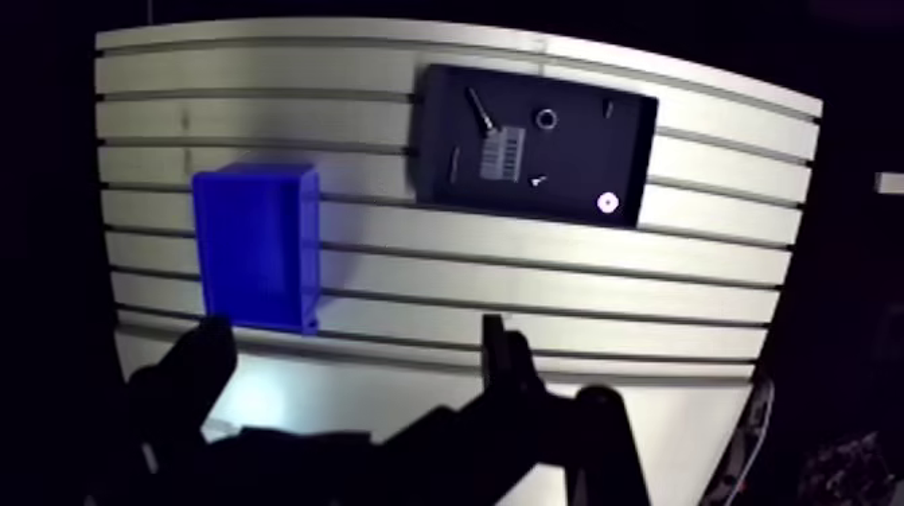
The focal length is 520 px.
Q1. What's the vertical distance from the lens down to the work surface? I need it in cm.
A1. 48.2

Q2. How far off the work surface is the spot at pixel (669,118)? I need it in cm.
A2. 0.0

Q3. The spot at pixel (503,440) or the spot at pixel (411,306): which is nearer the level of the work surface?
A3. spot at pixel (411,306)

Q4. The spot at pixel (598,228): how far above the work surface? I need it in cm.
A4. 2.2

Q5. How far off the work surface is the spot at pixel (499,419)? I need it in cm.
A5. 39.3

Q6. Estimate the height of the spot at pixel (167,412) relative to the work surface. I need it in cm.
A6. 39.7

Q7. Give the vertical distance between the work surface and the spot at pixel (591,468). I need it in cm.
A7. 40.8

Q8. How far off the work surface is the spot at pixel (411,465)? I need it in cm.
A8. 41.1

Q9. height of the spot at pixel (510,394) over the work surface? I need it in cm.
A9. 38.3

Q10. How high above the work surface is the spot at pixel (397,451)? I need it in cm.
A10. 40.7

